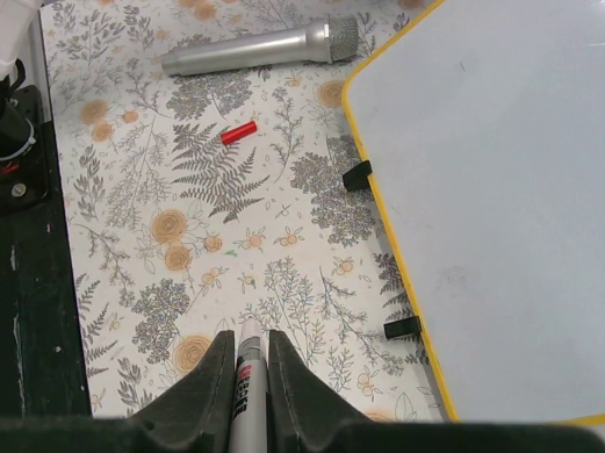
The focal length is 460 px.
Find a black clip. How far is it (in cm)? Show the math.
Pixel: (357, 178)
Edges: (342, 179), (371, 173)
Apparent size = √((371 - 342)² + (179 - 173)²) = 30 px
Physical size ≈ 2.7 cm
Distance from the camera = focal length · physical size / apparent size = 460 · 2.7 / 30 = 41.4 cm
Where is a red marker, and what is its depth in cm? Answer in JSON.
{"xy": [238, 132], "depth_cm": 50.6}
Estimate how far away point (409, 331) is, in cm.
36.9
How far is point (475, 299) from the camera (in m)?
0.34
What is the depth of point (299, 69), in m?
0.53
